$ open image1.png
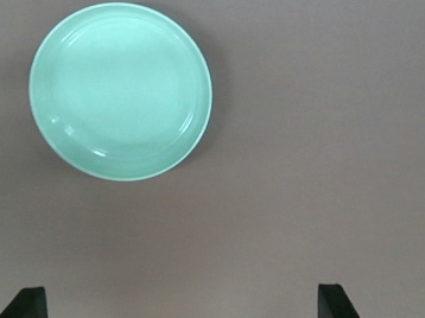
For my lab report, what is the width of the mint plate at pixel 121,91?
approximately 20.0 centimeters

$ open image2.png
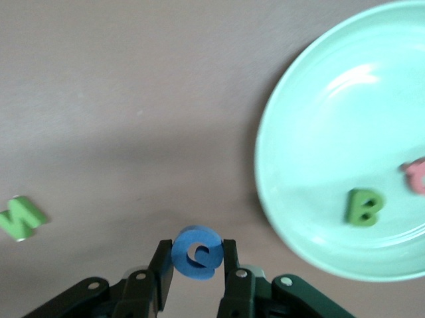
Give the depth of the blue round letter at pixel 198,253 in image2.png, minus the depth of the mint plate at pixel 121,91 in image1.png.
-37.2 centimeters

